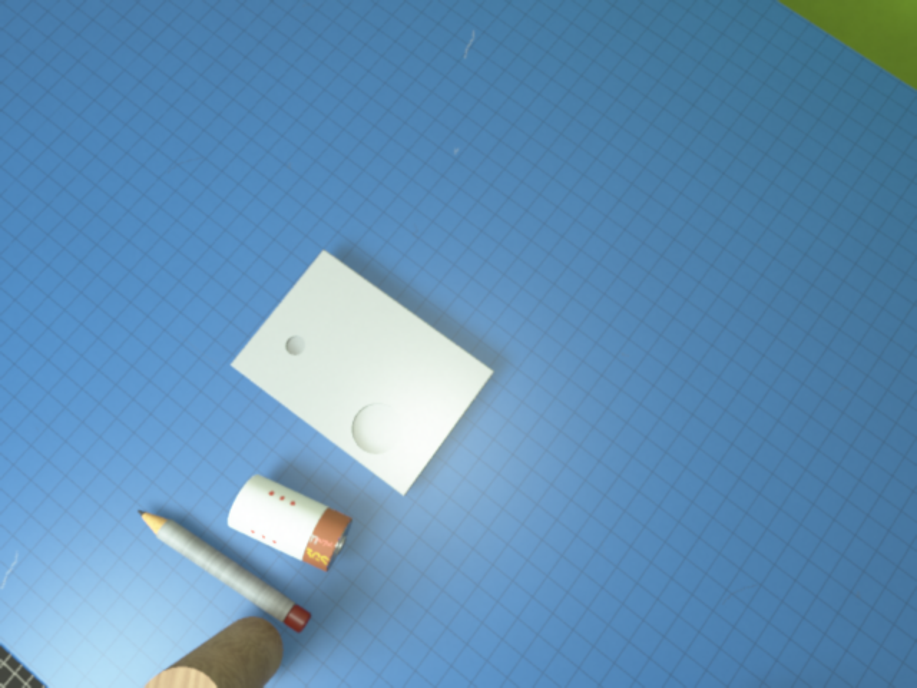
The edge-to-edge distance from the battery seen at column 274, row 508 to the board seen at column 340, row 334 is 22 mm.
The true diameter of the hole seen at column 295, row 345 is 10 mm.
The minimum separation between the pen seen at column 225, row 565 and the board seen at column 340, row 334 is 68 mm.
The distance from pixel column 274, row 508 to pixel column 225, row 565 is 40 mm.
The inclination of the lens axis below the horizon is 79 degrees.
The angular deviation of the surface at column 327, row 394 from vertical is 90 degrees.
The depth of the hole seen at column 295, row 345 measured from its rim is 3 mm.
